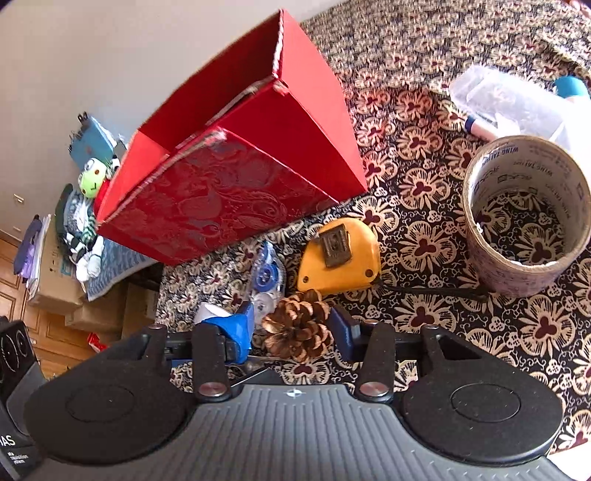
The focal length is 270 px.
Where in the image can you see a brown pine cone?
(297, 329)

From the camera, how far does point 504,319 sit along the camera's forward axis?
13.2 centimetres

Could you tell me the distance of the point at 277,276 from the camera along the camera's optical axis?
234 millimetres

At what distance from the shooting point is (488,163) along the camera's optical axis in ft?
0.438

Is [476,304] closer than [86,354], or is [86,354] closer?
[476,304]

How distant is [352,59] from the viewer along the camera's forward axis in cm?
32.0

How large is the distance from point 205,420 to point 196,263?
303 millimetres

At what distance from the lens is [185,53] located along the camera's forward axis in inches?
21.84

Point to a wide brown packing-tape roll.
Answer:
(524, 214)

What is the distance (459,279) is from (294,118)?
0.488ft

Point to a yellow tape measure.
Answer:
(340, 255)

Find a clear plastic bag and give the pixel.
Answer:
(509, 99)

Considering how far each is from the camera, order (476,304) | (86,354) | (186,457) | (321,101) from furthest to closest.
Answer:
(86,354) → (321,101) → (476,304) → (186,457)

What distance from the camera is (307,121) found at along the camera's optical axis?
0.161 metres

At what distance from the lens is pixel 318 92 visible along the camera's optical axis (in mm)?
198

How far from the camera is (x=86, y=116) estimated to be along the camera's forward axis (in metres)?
0.647

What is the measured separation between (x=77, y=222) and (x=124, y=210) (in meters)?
0.787

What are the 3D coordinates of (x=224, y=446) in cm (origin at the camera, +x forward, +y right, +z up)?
(3.9, -1.3, -3.7)

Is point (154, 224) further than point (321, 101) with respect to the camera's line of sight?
Yes

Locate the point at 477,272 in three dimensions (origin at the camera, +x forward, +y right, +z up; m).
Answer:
(0.152, 0.119, -0.020)
